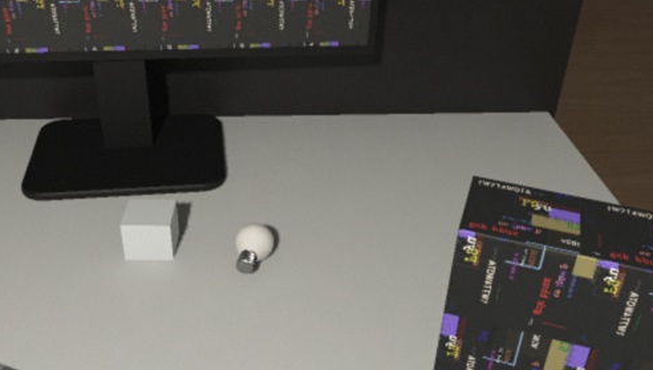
Please compute the straight-line distance between the spot at x=238, y=70 and the bulb @ x=252, y=246. Tell me briefly.
Looks like 315 mm.
Where along the depth axis is the box @ x=575, y=340, counting from the camera? Tell me briefly.
Roughly 420 mm.
How far off is the block @ x=150, y=230 from whoever took this picture? Tell me briefly.
About 678 mm from the camera.
Please tell me whether the spot at x=266, y=48 or the bulb @ x=252, y=246 is farther from the camera. Tell me briefly.
Looks like the spot at x=266, y=48.
